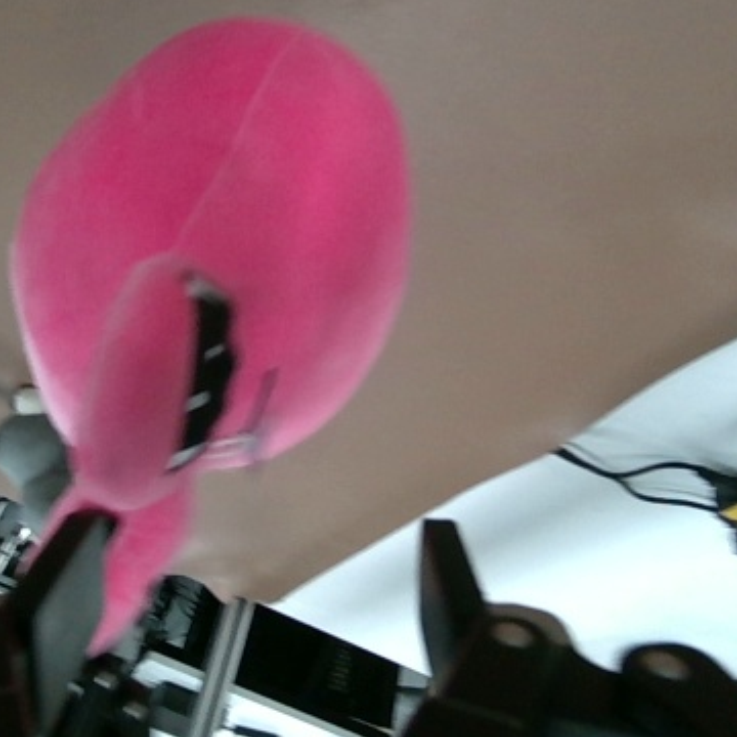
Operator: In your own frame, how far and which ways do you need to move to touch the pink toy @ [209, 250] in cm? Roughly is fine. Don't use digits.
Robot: Left by one centimetre, then up by seven centimetres, then forward by four centimetres
